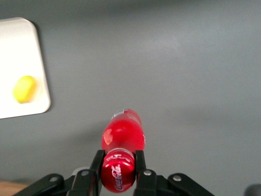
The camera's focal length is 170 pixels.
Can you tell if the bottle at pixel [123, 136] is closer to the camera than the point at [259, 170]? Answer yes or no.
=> Yes.
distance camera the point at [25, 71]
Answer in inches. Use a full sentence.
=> The point at [25, 71] appears at a camera distance of 18.9 inches.
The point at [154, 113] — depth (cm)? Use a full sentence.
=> The point at [154, 113] lies at roughly 50.5 centimeters from the camera.
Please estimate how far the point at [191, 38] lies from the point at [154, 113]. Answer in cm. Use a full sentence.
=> The vector from the point at [191, 38] to the point at [154, 113] has a length of 23.8 centimeters.
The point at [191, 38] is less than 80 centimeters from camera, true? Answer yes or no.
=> Yes.
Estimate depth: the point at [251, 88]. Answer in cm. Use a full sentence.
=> The distance from the camera to the point at [251, 88] is 50.2 centimeters.
